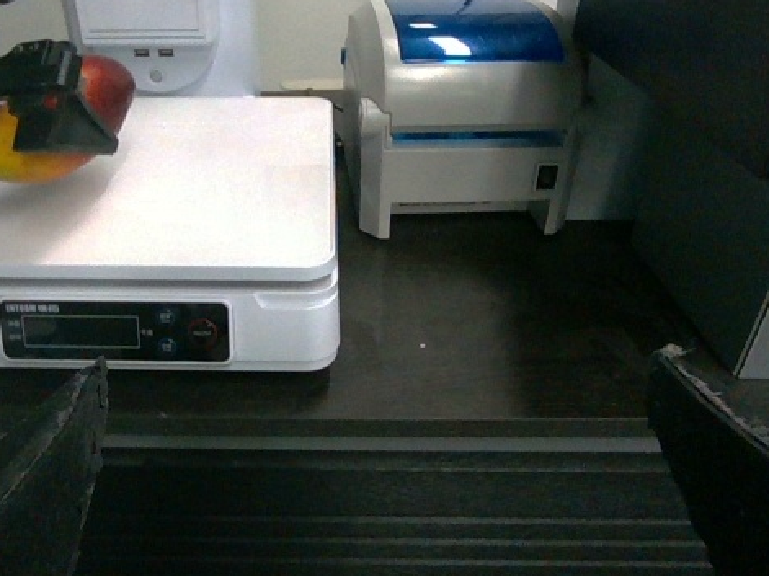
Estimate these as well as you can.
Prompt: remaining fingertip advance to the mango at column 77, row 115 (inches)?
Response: About 10.6 inches, forward only.

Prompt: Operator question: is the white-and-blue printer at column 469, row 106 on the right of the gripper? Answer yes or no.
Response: Yes.

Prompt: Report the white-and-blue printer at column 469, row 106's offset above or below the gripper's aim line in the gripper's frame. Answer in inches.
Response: Move 3.8 inches down.

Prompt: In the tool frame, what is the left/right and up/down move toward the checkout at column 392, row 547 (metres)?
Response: Move 0.041 metres to the right and 0.320 metres down.

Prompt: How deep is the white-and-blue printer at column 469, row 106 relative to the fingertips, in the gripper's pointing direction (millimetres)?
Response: I'd say 405 millimetres.

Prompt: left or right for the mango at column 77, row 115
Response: Left for the mango at column 77, row 115.

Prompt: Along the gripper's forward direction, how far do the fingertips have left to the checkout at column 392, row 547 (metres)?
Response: The checkout at column 392, row 547: 0.193 metres.

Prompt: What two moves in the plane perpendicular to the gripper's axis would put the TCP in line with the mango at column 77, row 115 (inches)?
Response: To center the mango at column 77, row 115 on the tool axis, the gripper moves 5.6 inches to the left and 2.2 inches down.

